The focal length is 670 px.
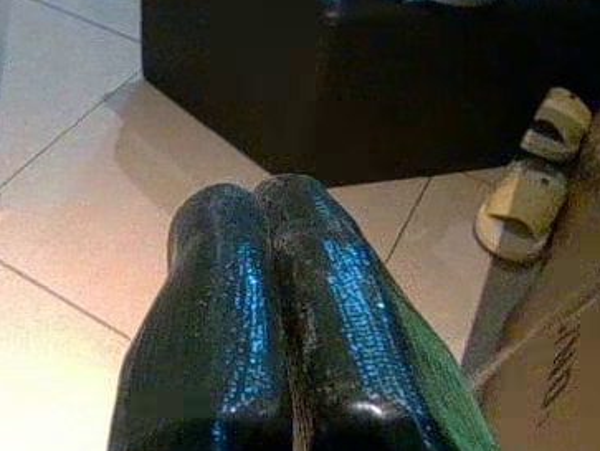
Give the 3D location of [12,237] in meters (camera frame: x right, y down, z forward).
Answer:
(-0.385, 0.017, 0.853)

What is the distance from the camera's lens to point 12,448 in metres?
0.693

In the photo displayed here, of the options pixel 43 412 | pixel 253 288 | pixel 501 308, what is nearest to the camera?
pixel 253 288

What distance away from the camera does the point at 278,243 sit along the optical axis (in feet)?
0.258

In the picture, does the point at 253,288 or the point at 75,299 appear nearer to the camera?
the point at 253,288

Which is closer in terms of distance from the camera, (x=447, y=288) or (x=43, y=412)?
(x=43, y=412)

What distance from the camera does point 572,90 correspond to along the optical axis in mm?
1071

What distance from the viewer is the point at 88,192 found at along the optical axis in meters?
0.921

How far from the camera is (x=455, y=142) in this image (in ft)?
3.293

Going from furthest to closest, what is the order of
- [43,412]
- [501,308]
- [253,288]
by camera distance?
[501,308] > [43,412] > [253,288]

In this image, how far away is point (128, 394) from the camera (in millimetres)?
63

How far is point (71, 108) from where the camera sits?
1.026 m

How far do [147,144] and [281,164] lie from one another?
0.692 feet

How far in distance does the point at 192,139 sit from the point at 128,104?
0.428 feet

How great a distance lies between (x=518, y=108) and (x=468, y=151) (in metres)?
0.092

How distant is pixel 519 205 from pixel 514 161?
127mm

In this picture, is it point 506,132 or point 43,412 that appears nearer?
point 43,412

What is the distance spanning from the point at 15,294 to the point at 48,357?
0.099m

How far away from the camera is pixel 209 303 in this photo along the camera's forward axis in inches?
2.54

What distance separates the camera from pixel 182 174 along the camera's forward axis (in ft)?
3.181

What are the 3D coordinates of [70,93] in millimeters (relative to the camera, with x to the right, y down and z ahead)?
(-378, -217, 1045)

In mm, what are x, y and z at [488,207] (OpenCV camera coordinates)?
(261, -28, 981)

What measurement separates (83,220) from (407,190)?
0.473 m
